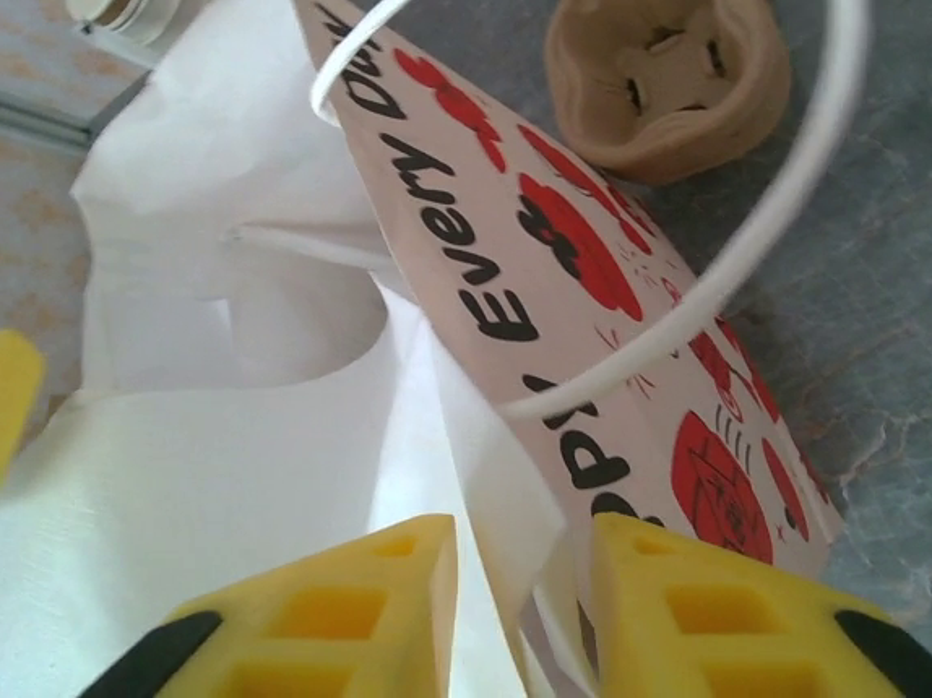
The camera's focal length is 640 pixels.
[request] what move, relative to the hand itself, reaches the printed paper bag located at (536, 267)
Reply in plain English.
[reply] 0.3 centimeters right, 1.1 centimeters up and 7.9 centimeters forward from the fingertips.
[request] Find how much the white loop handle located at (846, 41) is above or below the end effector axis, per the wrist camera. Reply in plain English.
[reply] Around 5.2 centimeters up, I think.
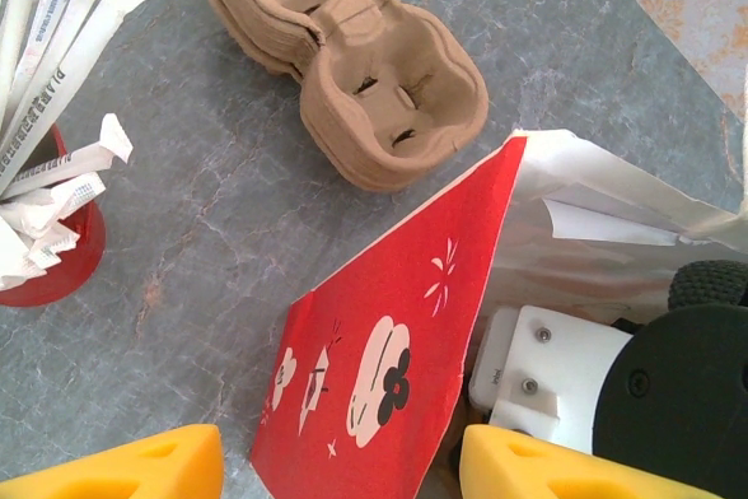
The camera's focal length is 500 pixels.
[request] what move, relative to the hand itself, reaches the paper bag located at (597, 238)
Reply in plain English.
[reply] 7.7 centimeters right, 1.3 centimeters up and 7.0 centimeters forward from the fingertips.
